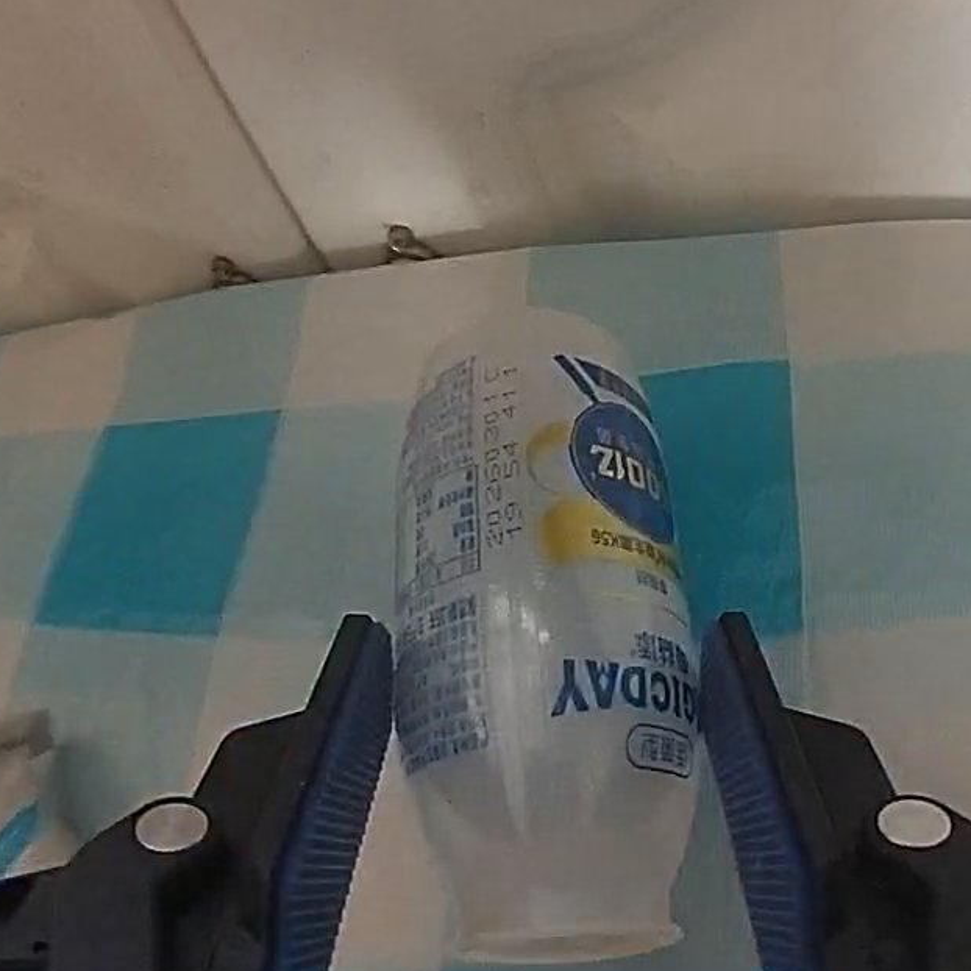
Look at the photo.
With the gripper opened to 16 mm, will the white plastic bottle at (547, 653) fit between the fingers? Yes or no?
no
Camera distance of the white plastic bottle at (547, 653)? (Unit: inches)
approx. 4.3 in
